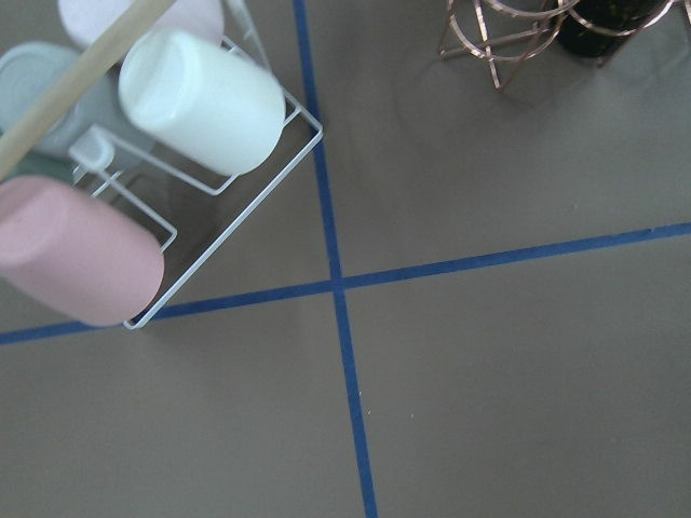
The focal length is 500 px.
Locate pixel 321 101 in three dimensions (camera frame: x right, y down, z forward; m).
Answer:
(-0.021, -0.138, 0.433)

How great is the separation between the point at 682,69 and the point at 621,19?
0.101 m

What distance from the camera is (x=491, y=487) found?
0.404 m

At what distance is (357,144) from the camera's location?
16.92 inches

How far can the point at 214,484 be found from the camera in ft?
1.345

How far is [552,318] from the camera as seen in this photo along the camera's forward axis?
0.414 m

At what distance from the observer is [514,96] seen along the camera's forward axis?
0.430 m

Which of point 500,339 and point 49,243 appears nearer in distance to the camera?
point 49,243

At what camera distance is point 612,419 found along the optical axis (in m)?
0.406

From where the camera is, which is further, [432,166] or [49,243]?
[432,166]

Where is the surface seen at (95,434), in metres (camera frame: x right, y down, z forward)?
(-0.207, 0.143, 0.415)

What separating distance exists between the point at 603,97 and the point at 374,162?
0.666ft

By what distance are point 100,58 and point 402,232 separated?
0.829ft

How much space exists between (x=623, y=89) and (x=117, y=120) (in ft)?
1.315

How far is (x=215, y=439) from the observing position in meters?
0.413

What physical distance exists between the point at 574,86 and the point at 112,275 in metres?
0.394

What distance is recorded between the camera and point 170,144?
30.2 cm

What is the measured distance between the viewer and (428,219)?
423 mm

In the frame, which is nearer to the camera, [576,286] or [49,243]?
[49,243]

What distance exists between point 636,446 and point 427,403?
17.2 cm

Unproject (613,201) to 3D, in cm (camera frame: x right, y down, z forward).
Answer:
(22.5, -5.1, 42.1)
